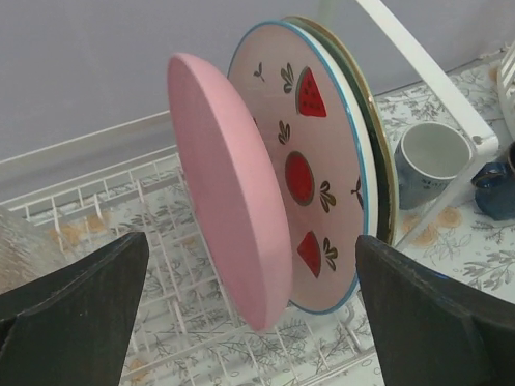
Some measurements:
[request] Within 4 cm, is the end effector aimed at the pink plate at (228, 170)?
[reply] yes
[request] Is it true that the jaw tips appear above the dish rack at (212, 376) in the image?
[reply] yes
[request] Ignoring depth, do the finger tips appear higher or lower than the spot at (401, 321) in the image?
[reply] higher
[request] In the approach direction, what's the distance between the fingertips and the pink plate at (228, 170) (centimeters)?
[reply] about 5.8 cm
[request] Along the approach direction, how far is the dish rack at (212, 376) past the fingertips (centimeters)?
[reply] about 2.6 cm
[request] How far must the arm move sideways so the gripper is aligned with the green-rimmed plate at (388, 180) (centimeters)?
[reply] 6.9 cm right
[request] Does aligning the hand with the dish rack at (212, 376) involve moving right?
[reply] no
